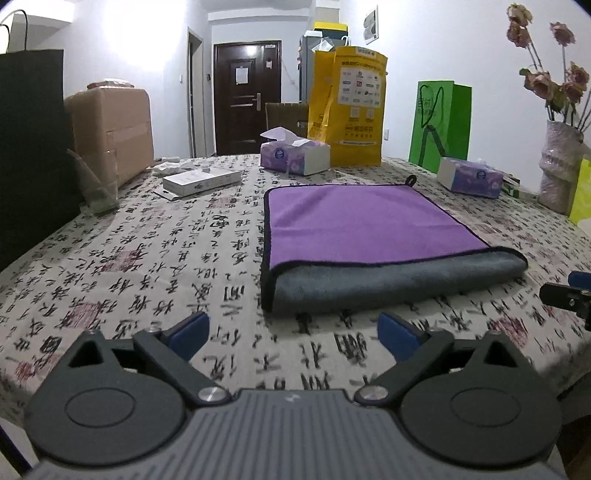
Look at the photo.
[request] For the point at 132,365 and the white flat box at 201,181, which is farther from the camera? Reply in plain English.
[reply] Farther: the white flat box at 201,181
[request] Where along the depth axis is the point at 449,63, counting from the camera? (in cm) Round it. Reply in plain English.
[reply] Around 100 cm.
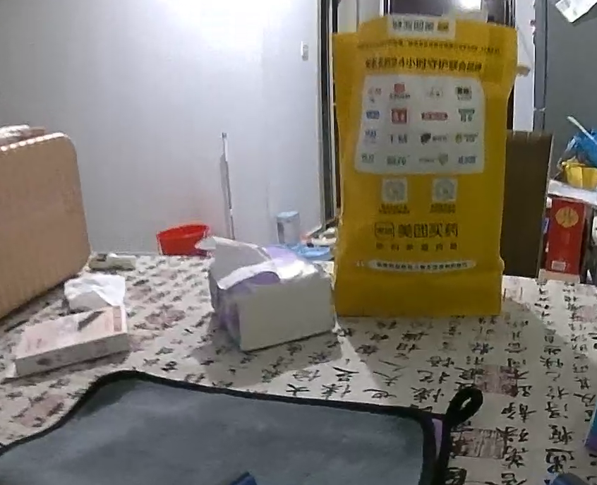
[request] For the point at 20,73 and the point at 363,466, which is farther from the camera? Reply in plain English.
[reply] Farther: the point at 20,73
[request] Where along the depth axis is the towel at 236,454, counting from the camera? (in cm) Round it. Reply in plain English.
[reply] Around 32 cm.
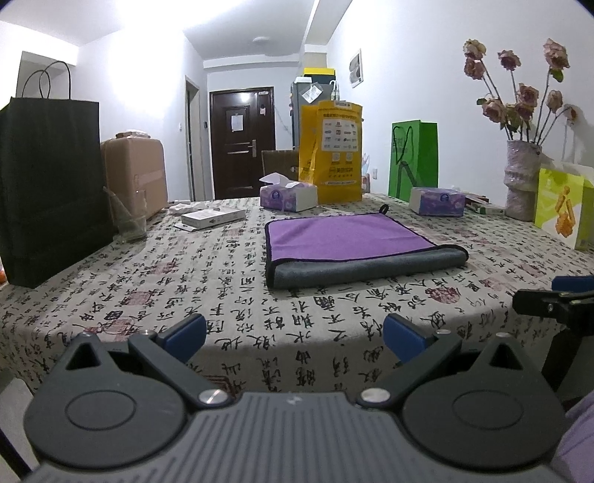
[request] For the grey underside at 365,269 and the flower vase at 522,178, which is farther from the camera? Reply in plain English.
[reply] Farther: the flower vase
[request] Where along the depth axis is the white box at 212,217, counting from the camera? (in cm) Round it. Reply in plain English.
[reply] Around 60 cm.
